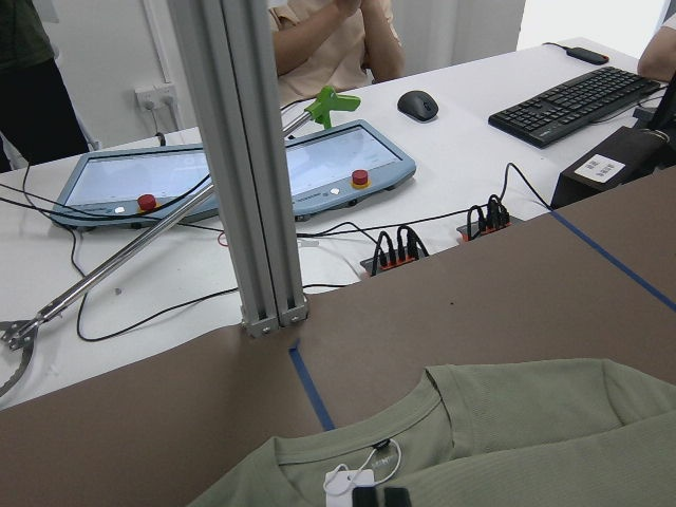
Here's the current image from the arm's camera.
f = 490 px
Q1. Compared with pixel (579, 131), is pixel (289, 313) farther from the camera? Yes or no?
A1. No

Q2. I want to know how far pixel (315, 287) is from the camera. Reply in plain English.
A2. I'd estimate 28.4 in.

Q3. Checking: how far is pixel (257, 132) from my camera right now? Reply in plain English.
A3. It's roughly 14.9 in from the lens.

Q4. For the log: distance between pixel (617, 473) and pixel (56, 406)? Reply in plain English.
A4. 20.0 in or so.

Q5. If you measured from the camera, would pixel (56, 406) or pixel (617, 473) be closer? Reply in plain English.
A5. Pretty sure it's pixel (617, 473).

